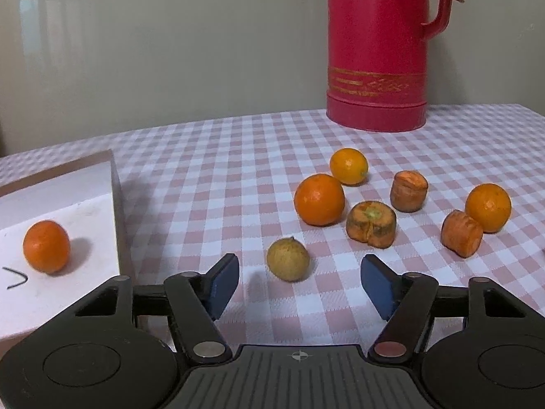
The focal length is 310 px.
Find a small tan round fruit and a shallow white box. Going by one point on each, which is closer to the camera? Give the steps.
Small tan round fruit: at (287, 257), depth ≈ 17.6 cm
Shallow white box: at (78, 193), depth ≈ 25.4 cm
Depths: 17.6 < 25.4
Closer: small tan round fruit
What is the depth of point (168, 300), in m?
0.082
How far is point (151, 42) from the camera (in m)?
0.430
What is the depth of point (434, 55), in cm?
50.9
